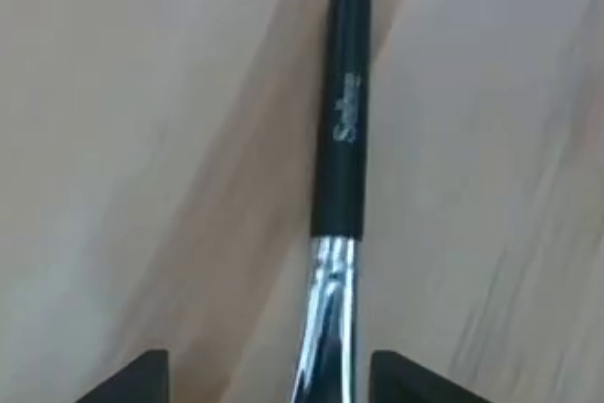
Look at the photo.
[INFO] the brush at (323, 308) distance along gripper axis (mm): 26
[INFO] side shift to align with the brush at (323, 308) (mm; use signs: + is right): +13
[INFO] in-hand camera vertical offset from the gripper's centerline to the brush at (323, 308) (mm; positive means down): -3
